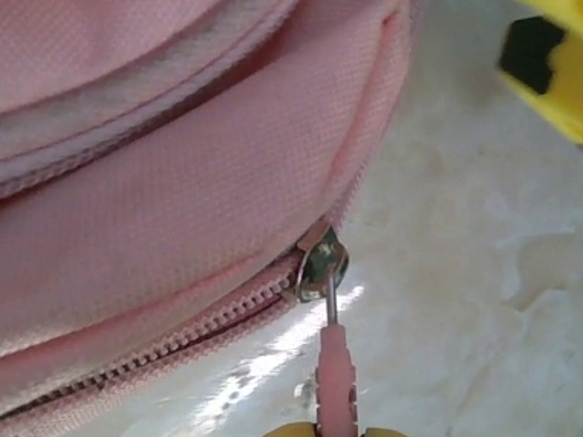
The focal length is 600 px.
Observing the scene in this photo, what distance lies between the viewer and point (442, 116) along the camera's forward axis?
221mm

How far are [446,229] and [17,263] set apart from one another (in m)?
0.151

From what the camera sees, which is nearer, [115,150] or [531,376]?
[115,150]

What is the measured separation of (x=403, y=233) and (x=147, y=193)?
118 millimetres

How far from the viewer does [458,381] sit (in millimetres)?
223

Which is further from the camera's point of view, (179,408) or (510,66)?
(179,408)

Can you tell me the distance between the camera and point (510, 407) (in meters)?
0.234

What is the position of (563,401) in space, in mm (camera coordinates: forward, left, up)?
(247, -117, -79)

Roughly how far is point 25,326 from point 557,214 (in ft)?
0.688

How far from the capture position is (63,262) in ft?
0.380

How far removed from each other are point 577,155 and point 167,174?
199 mm

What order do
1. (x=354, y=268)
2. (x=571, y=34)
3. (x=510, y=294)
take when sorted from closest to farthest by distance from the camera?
(x=571, y=34) < (x=354, y=268) < (x=510, y=294)

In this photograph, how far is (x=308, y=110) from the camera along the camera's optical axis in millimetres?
119

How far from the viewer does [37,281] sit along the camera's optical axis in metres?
0.116

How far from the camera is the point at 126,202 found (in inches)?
4.59

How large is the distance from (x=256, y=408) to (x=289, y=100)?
0.359ft

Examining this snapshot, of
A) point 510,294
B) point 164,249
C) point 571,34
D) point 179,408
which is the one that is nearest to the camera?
point 164,249

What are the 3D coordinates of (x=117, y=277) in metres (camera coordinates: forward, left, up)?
(0.115, 0.032, -0.011)

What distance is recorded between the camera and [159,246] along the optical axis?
11.5 centimetres

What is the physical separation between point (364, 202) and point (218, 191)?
0.098 meters

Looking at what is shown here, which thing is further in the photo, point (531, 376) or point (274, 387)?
point (531, 376)

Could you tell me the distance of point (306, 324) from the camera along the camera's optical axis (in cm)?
19.6

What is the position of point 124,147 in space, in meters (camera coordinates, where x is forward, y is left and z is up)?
(0.121, 0.032, 0.014)
